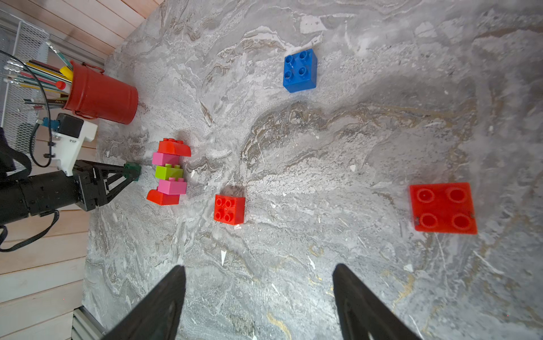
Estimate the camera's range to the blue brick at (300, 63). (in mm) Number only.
206
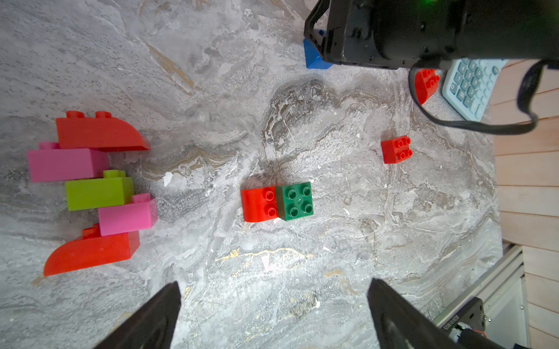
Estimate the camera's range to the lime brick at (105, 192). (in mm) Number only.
140
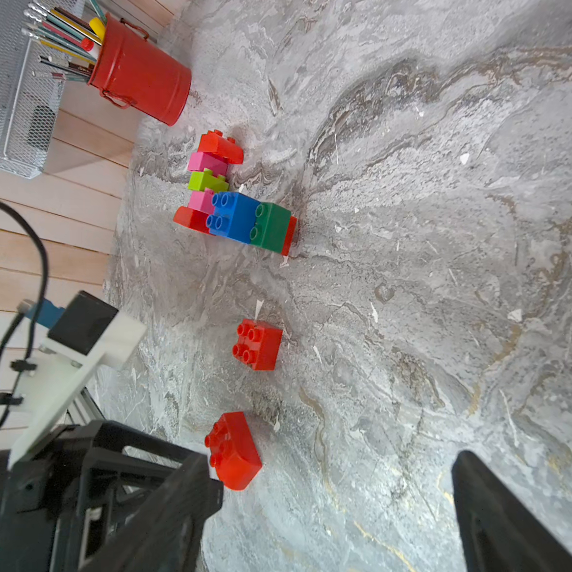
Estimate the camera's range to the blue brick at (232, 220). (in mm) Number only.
245
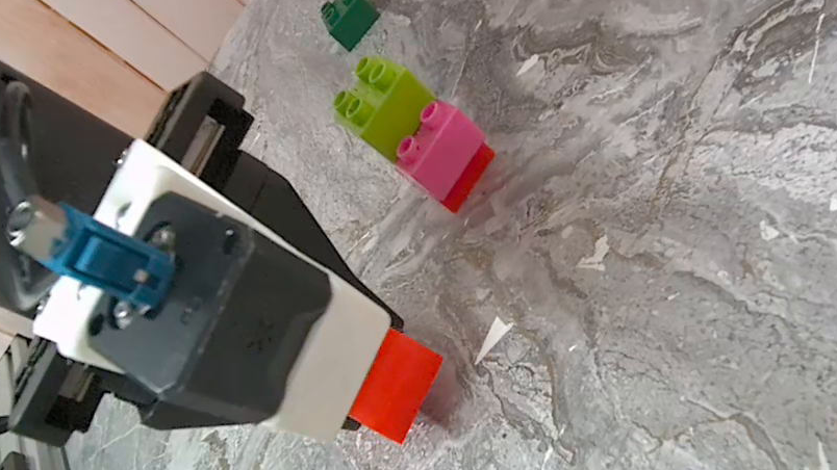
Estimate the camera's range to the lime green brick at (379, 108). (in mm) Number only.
287
